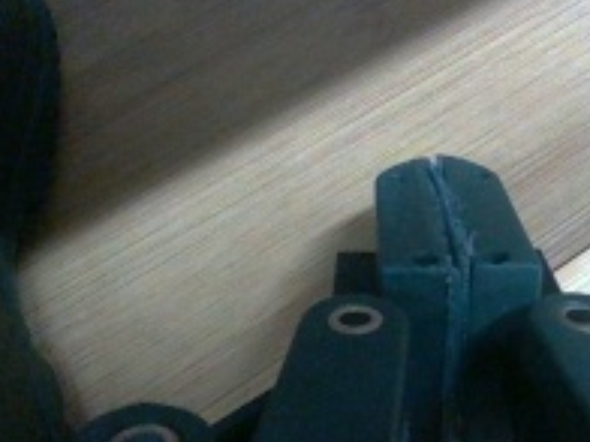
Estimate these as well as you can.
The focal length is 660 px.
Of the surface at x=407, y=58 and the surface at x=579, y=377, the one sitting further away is the surface at x=407, y=58.
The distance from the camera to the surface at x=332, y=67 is 14.1 cm.
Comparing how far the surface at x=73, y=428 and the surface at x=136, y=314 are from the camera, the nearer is the surface at x=73, y=428.
